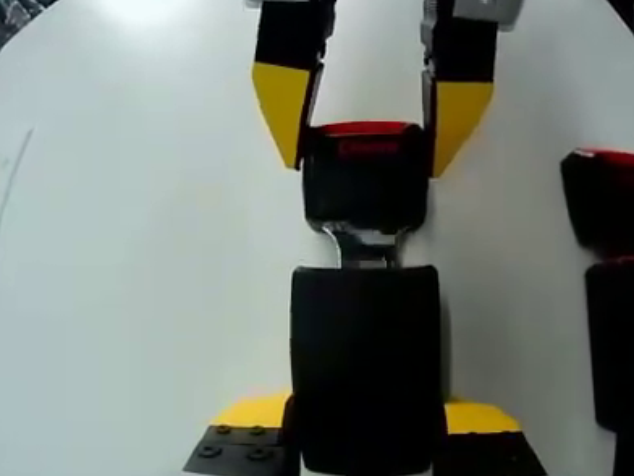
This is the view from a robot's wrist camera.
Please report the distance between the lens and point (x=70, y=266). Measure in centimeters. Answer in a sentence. From the viewpoint of this photo, point (x=70, y=266) is 17.1 cm away.
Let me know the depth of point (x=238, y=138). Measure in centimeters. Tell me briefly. The depth at point (x=238, y=138) is 17.4 cm.
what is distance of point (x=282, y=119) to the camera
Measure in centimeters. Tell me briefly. Point (x=282, y=119) is at a depth of 11.7 cm.
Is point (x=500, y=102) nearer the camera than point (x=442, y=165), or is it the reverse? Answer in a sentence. The nearer to the camera, of point (x=500, y=102) and point (x=442, y=165), is point (x=442, y=165).
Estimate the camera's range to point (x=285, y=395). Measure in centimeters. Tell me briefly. From the lens, point (x=285, y=395) is about 10.2 cm away.
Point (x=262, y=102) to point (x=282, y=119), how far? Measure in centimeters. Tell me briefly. Between point (x=262, y=102) and point (x=282, y=119), the distance is 0.9 cm.
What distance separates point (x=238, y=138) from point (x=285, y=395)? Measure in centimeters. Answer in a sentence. In the real scene, point (x=238, y=138) and point (x=285, y=395) are separated by 12.9 cm, point to point.
